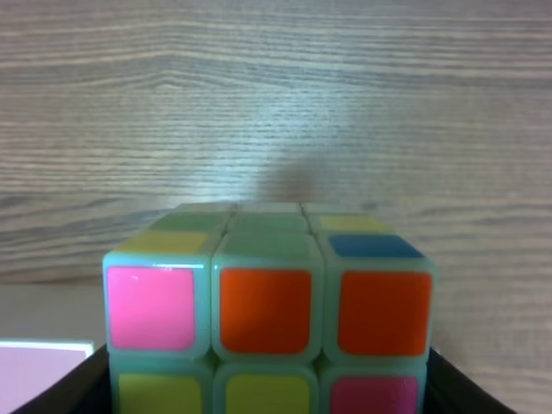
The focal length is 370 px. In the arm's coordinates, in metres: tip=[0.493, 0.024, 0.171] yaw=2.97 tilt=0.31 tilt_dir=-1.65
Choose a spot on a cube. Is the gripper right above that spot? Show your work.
Cube: at (268, 265)
Going straight down, the gripper lands at: (271, 224)
Gap right in the image: about 0.002 m
Gap up in the image: about 0.029 m, ignoring height (the point only appears below the landing spot because of the viewpoint)
Image right, in the arm's axes = (cos(yaw), sin(yaw)) = (cos(2.97), sin(2.97)) = (-0.985, 0.171)
Image up, in the arm's axes = (-sin(yaw), cos(yaw)) = (-0.171, -0.985)
Move = gap right * image right + gap up * image up = 0.002 * (-0.985, 0.171) + 0.029 * (-0.171, -0.985) = (-0.007, -0.028) m
Target = tip + move = (0.493, 0.024) + (-0.007, -0.028) = (0.486, -0.004) m
Distance to move = sqrt((-0.007)^2 + (-0.028)^2) = 0.029 m
Lined up (within 0.02 m)? 0.029 >= 0.02, so no
